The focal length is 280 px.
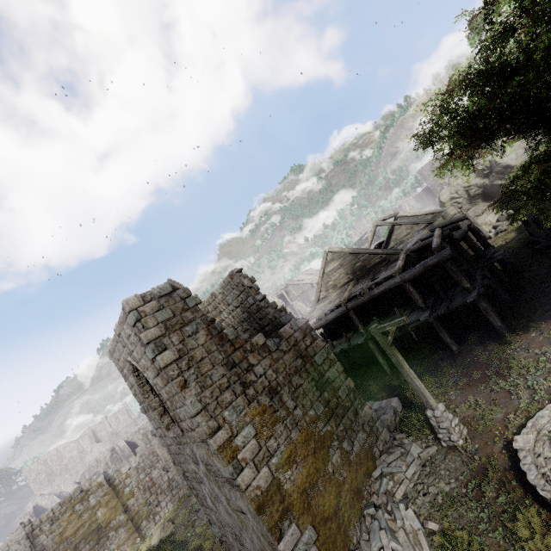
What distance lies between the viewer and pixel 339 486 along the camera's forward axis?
933cm

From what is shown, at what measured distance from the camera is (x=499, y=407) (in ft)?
31.9

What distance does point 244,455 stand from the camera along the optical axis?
26.9ft

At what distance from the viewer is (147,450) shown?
2805 centimetres

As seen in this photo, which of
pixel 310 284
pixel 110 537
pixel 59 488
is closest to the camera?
pixel 110 537

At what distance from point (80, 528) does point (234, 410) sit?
2191cm

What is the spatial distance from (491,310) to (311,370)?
9.20m

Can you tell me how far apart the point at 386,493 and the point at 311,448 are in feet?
9.98

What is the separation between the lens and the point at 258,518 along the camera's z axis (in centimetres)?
774

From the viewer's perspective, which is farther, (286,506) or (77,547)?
(77,547)

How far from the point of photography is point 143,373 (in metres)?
9.79

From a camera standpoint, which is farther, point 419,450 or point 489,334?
point 489,334

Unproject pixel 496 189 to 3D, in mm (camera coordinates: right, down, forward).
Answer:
(24185, -9382, 30172)

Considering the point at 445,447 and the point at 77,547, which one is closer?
the point at 445,447

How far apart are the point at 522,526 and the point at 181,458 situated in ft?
34.9

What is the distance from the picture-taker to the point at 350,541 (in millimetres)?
8672

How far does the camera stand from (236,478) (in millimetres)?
7875

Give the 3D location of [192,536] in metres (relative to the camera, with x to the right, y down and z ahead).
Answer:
(-4.94, 15.55, 16.39)

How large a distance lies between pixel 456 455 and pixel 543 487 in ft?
10.6

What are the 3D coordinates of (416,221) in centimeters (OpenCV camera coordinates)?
(1253, -479, 2453)

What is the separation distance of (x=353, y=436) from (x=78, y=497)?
74.9 ft

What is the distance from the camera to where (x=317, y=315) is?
20828 millimetres

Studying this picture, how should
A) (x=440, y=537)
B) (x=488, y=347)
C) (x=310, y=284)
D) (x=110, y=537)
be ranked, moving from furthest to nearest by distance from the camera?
1. (x=310, y=284)
2. (x=110, y=537)
3. (x=488, y=347)
4. (x=440, y=537)
